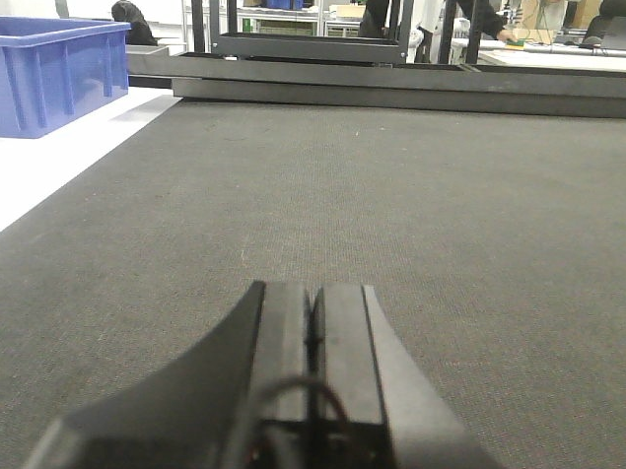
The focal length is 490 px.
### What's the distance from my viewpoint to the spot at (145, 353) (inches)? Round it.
12 in

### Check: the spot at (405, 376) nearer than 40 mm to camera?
no

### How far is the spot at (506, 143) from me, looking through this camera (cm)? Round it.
81 cm

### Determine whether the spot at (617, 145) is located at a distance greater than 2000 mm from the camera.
no

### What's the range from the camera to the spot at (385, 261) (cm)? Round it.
43 cm

